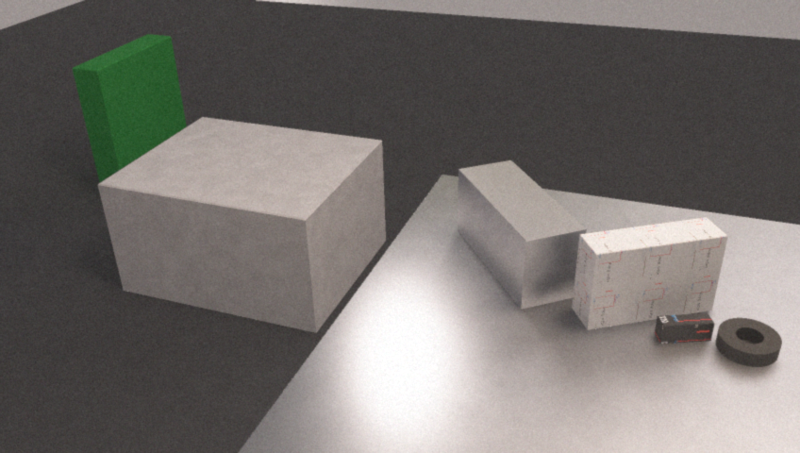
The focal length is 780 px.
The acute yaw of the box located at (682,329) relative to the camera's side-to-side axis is 3°.
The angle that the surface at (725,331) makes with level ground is 0°.
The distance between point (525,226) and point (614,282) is 13.2 cm.
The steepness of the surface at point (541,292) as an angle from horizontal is 90°.
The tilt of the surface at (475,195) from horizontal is 89°.
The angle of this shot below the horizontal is 30°.
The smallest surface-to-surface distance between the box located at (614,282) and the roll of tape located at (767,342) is 4.3 cm.
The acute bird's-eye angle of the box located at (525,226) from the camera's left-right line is 72°.
